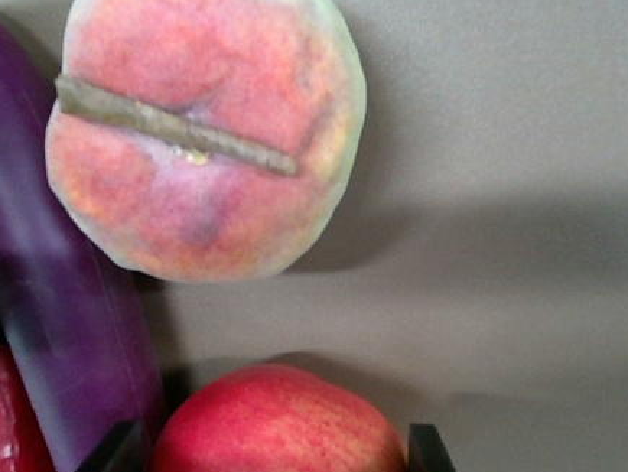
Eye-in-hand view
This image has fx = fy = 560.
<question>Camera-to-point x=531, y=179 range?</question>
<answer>16.2 cm.</answer>
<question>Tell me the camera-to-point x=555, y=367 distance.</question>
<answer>17.0 cm.</answer>
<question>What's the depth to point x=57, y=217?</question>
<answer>15.2 cm.</answer>
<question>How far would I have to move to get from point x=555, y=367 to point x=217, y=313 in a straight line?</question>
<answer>10.8 cm.</answer>
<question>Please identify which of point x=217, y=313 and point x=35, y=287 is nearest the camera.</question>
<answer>Point x=35, y=287.</answer>
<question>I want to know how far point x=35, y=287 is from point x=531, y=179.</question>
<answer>14.3 cm.</answer>
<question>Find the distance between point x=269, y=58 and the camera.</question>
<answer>10.9 cm.</answer>
